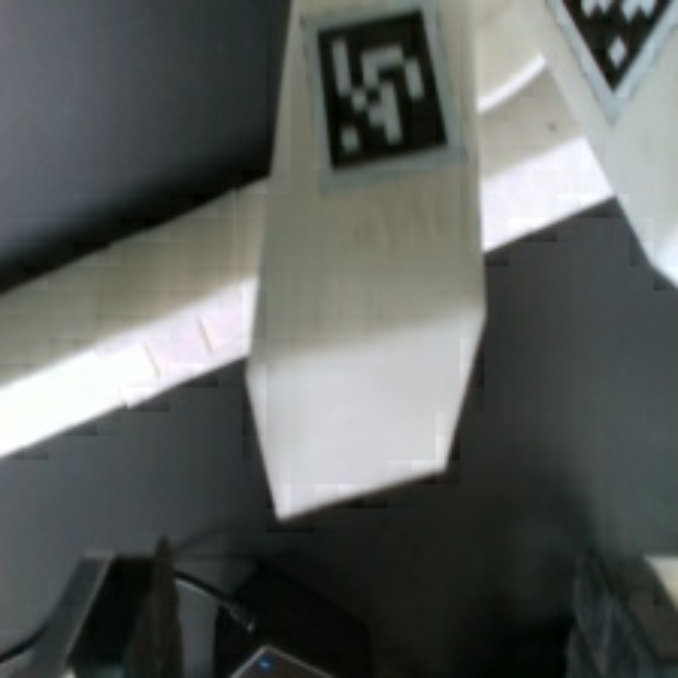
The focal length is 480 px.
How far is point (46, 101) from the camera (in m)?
0.159
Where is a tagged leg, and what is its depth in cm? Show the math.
Pixel: (370, 273)
Edge pixels: (264, 247), (483, 273)
Apparent span = sqrt((483 - 264)**2 + (273 - 247)**2) = 221 px
True span ~ 3.4 cm
Distance from the camera = focal length * true span / apparent span = 480 * 3.4 / 221 = 7.4 cm
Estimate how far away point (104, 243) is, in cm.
18.7
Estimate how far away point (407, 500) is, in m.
0.309
